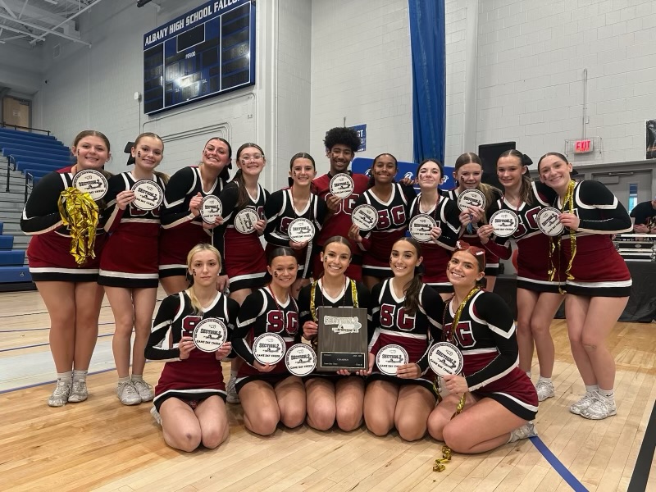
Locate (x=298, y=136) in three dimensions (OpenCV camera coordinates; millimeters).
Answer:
(-558, -2099, 8664)

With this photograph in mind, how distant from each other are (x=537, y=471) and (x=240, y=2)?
8572mm

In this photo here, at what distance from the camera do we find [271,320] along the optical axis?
261 cm

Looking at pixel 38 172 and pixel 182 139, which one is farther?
pixel 38 172

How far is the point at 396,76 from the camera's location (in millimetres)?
7617

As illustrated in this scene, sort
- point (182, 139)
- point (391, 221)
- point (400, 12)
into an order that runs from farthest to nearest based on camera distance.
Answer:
point (182, 139) → point (400, 12) → point (391, 221)

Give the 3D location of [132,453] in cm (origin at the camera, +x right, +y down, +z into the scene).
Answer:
(-96, 102, 221)

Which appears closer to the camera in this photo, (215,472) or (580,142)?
(215,472)

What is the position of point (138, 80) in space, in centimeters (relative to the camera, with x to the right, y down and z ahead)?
(-452, -394, 1077)

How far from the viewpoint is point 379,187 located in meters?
3.15

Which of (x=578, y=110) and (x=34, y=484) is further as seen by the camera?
(x=578, y=110)

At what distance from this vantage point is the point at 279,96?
27.3ft

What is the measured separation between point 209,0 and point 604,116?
7.43m

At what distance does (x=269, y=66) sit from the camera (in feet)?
26.9

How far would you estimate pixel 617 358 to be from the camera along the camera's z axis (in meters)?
4.17

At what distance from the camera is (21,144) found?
1320 centimetres

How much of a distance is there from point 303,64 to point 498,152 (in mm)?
4259

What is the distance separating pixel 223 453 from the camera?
2234 millimetres

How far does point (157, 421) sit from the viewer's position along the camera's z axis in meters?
2.56

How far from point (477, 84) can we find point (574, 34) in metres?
1.39

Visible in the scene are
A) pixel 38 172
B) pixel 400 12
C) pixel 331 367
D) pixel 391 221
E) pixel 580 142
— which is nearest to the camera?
pixel 331 367

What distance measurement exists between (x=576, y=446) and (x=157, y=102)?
9.99 metres

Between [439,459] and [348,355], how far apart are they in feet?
2.24
